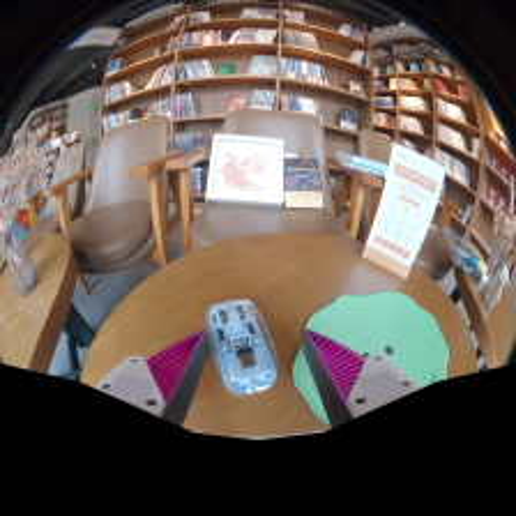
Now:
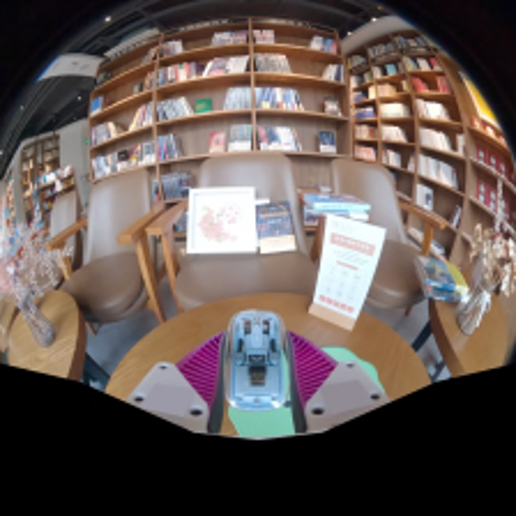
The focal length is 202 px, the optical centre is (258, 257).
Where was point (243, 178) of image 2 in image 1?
[270, 131]
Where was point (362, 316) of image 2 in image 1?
[414, 267]
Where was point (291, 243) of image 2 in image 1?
[318, 199]
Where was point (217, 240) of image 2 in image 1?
[240, 188]
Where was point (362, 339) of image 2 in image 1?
[417, 289]
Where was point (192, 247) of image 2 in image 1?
[212, 192]
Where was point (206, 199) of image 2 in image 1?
[230, 145]
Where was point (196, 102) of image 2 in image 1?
[219, 66]
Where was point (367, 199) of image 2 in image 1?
hidden
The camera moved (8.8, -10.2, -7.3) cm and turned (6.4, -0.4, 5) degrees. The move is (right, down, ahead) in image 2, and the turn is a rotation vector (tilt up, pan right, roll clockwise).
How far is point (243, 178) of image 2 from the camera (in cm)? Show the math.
Same point in image 1: (270, 131)
Lens distortion: too large to triangulate
Depth ≈ 89.0 cm
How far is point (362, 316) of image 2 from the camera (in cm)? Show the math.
Same point in image 1: (414, 267)
Lens distortion: too large to triangulate
Depth ≈ 39.4 cm
